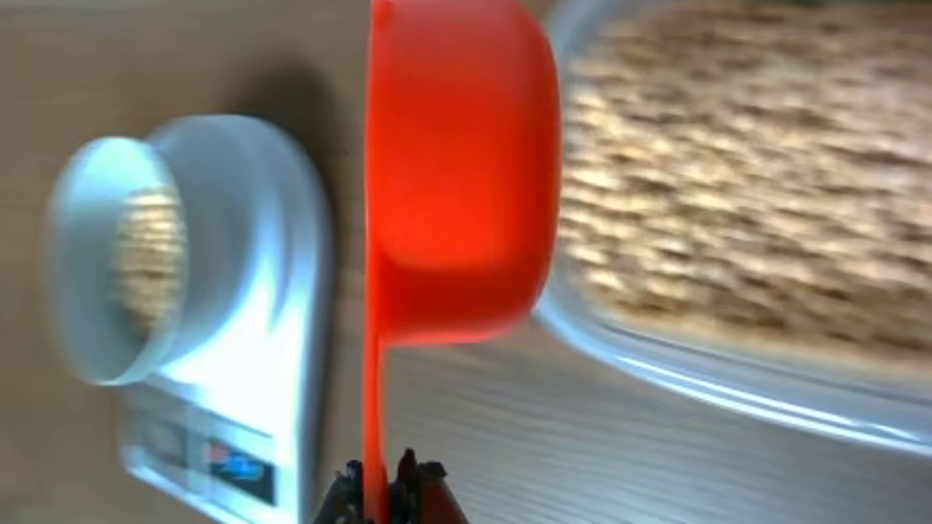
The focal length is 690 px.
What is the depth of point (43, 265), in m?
0.550
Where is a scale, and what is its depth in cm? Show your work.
Position in the image: (220, 382)
Edges: (183, 500), (195, 117)
Apparent size = √((195 - 183)² + (500 - 117)²) = 383 px
True size ≈ 22.0 cm
Distance = focal length · true size / apparent size = 690 · 22.0 / 383 = 39.6 cm
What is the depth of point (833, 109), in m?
0.176
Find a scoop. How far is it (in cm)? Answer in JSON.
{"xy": [462, 94], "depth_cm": 9.3}
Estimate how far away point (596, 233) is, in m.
0.202
